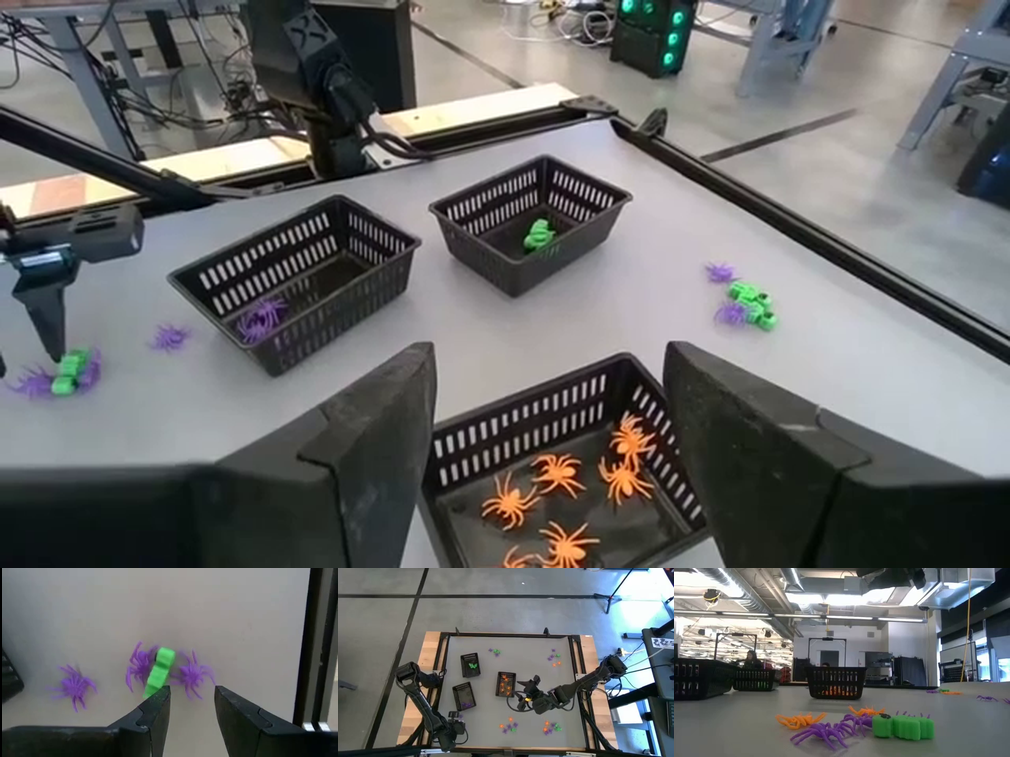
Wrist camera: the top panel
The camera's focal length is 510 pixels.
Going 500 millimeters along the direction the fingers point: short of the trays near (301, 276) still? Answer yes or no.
no
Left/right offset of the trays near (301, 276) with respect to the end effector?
left 191 millimeters
